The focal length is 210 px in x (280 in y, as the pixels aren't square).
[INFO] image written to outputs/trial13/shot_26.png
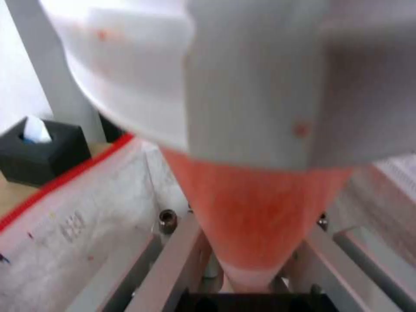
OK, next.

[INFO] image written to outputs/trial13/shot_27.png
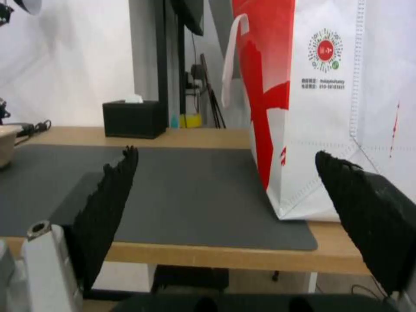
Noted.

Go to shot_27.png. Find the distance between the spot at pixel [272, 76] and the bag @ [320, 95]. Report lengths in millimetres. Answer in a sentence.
The straight-line distance between the spot at pixel [272, 76] and the bag @ [320, 95] is 68 mm.

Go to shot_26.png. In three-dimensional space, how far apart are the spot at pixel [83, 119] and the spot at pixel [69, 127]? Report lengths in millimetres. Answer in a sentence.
A straight line from the spot at pixel [83, 119] to the spot at pixel [69, 127] would be 217 mm long.

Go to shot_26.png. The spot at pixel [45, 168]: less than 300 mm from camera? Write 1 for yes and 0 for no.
0

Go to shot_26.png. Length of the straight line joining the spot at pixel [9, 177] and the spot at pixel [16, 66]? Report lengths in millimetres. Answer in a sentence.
The actual distance between the spot at pixel [9, 177] and the spot at pixel [16, 66] is close to 235 mm.

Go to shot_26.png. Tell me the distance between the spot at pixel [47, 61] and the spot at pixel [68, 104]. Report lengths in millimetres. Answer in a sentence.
The spot at pixel [47, 61] and the spot at pixel [68, 104] sit about 121 mm from each other.

